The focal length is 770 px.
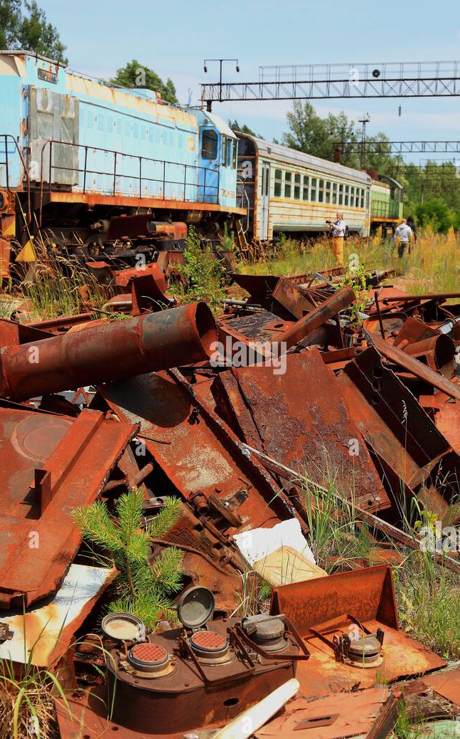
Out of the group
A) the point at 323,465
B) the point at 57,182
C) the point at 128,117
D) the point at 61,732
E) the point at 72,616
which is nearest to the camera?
the point at 61,732

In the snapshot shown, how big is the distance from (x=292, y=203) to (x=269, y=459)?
68.4ft

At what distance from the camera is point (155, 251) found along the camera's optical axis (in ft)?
49.1

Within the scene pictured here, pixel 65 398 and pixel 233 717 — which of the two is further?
pixel 65 398

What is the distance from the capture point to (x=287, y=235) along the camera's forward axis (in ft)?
86.0

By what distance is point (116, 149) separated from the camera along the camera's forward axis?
16013 mm

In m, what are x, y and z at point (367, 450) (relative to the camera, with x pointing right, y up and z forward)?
(0.88, -0.52, 4.91)

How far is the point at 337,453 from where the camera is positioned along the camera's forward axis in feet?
15.8

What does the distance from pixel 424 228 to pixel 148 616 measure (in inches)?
1300

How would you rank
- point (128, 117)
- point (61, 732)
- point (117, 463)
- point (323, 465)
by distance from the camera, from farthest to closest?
point (128, 117), point (323, 465), point (117, 463), point (61, 732)

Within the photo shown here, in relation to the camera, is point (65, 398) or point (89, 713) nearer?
point (89, 713)

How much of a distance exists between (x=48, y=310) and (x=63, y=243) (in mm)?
3882

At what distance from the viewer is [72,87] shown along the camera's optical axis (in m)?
14.4

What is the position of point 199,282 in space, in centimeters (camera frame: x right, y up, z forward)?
(-36, 103, 920)

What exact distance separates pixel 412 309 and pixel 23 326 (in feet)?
16.7

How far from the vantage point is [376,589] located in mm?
3649

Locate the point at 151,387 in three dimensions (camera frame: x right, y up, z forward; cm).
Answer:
(-47, -11, 463)

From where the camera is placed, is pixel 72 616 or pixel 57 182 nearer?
pixel 72 616

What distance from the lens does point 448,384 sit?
5.96 m

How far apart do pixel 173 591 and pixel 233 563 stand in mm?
462

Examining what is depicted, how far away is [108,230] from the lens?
14423 millimetres

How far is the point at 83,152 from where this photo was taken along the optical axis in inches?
577

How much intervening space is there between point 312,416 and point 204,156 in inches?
652
